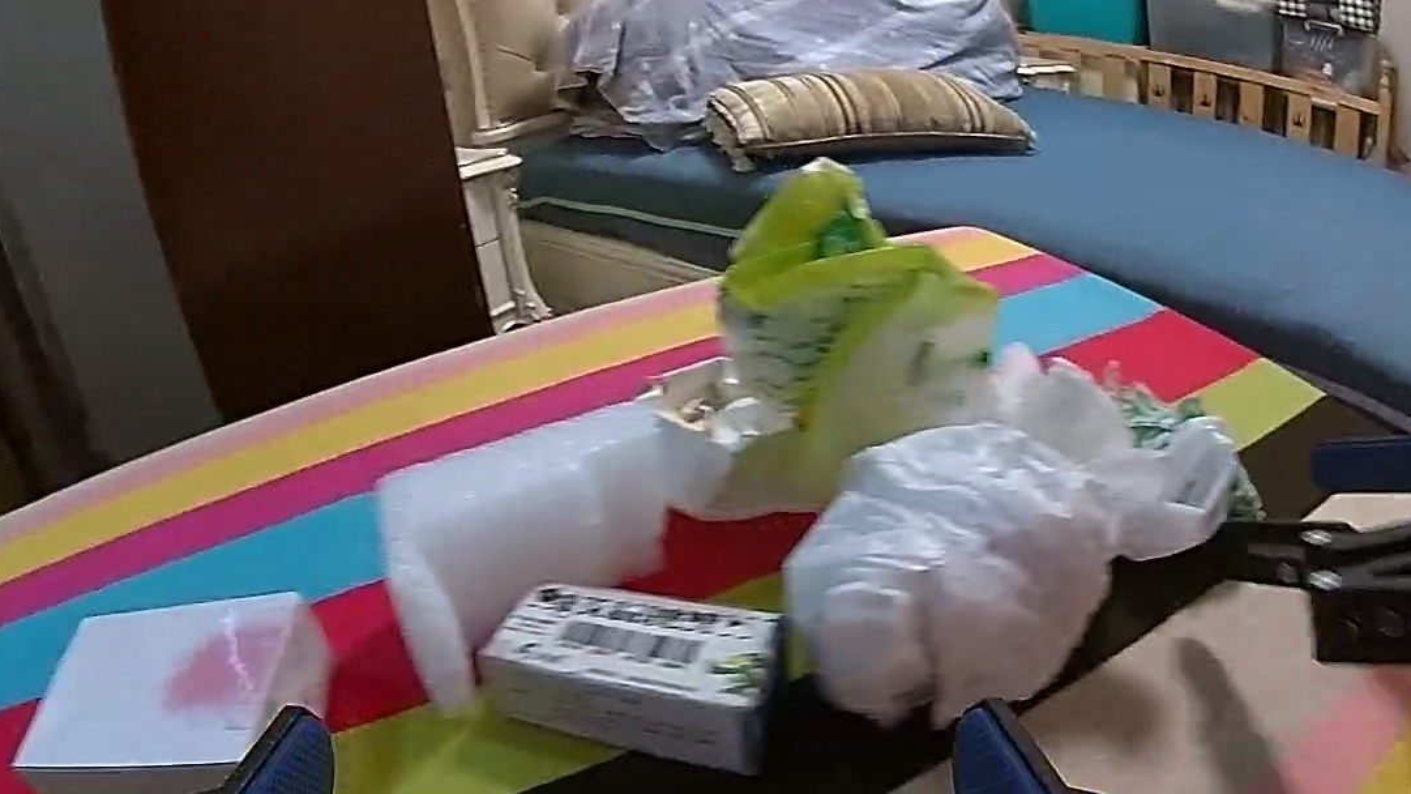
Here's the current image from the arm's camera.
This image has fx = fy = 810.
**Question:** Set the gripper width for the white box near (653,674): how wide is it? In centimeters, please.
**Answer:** 4.1cm

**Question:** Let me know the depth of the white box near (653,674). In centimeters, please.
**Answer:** 19.5cm

